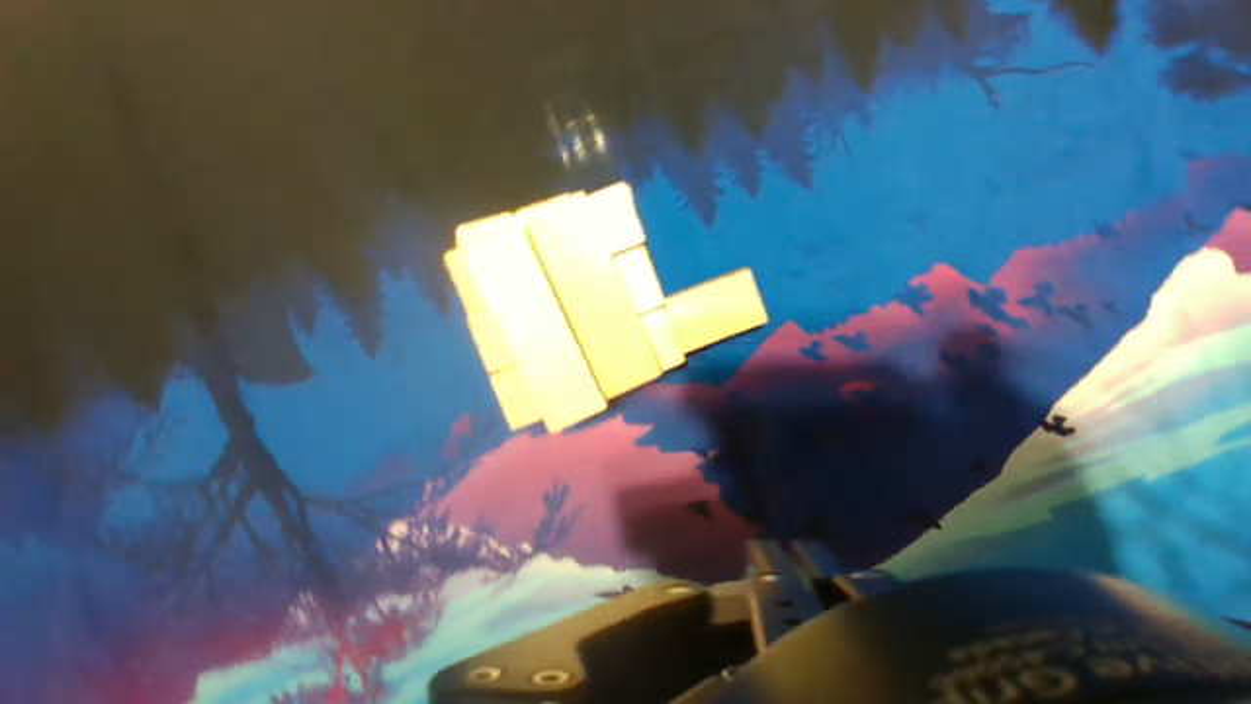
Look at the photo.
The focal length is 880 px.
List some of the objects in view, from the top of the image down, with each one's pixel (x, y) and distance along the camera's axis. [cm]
- yellow wooden block: [618, 227], 34.2 cm
- yellow wooden block: [501, 261], 33.1 cm
- yellow wooden block: [636, 268], 34.5 cm
- yellow wooden block: [585, 280], 33.6 cm
- yellow wooden block: [472, 300], 34.1 cm
- yellow wooden block: [730, 306], 37.9 cm
- yellow wooden block: [485, 331], 34.2 cm
- yellow wooden block: [667, 351], 35.0 cm
- yellow wooden block: [520, 409], 34.8 cm

